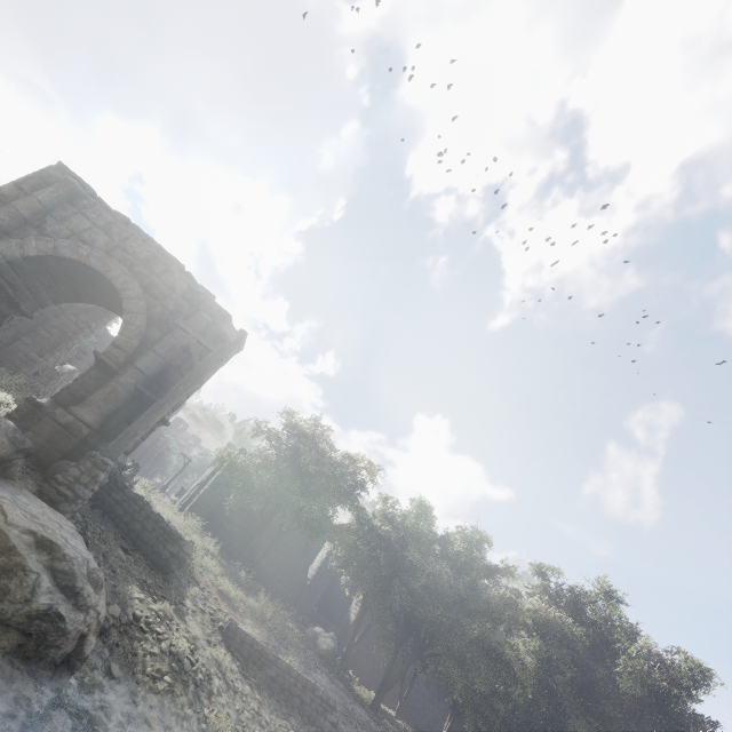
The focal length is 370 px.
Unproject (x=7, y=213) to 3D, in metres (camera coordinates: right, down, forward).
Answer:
(-9.98, -4.25, 10.19)

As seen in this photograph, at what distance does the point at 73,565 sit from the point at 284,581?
24.5 m

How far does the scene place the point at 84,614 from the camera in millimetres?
4773

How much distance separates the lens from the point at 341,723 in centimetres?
1052

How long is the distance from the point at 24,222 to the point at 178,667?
39.9ft

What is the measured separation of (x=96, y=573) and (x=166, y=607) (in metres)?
3.38

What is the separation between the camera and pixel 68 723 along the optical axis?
15.3 feet

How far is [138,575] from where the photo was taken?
27.4ft

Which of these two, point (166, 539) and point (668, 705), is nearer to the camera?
point (166, 539)

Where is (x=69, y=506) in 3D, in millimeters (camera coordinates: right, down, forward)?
(-5829, 2751, 7188)

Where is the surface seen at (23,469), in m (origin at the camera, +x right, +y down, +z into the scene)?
(-7.43, 2.24, 7.94)

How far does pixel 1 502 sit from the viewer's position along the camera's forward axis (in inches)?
186

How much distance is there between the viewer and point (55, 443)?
8789mm

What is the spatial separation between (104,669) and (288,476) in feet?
46.0

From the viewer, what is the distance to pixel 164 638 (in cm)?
695

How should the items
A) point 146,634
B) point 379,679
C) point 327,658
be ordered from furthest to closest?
1. point 379,679
2. point 327,658
3. point 146,634

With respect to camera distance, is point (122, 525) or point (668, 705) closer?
point (122, 525)

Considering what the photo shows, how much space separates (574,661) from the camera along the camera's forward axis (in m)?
19.0

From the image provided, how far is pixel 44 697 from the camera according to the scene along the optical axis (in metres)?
4.45

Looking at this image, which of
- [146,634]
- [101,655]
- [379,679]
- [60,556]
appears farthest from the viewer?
[379,679]

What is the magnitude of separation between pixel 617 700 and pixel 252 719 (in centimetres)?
2063

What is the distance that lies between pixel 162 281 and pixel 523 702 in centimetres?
2869

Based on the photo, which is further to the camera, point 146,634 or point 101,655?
point 146,634
